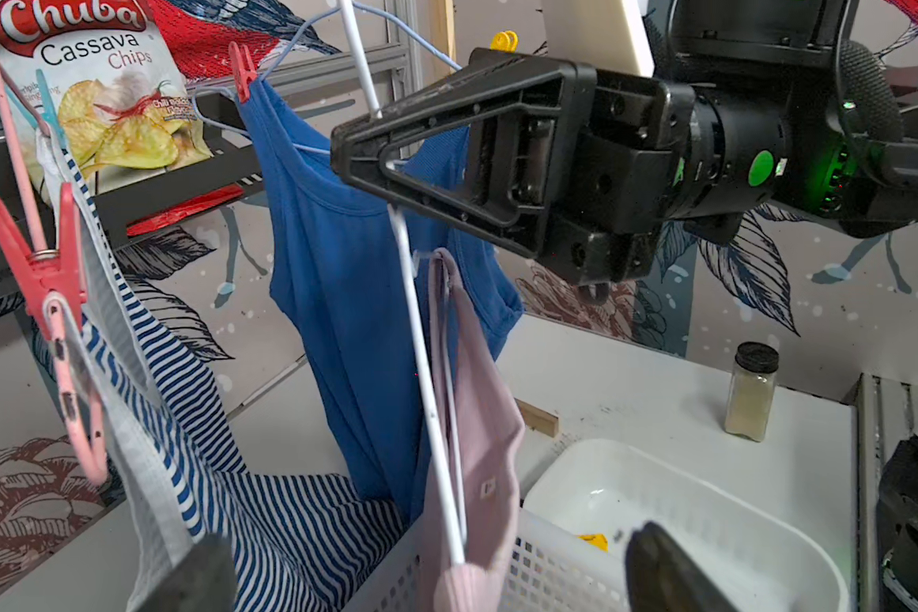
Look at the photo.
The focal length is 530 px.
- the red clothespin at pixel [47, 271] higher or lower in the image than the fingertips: higher
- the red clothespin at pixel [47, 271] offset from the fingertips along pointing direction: 10cm
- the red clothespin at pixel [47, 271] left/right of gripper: left
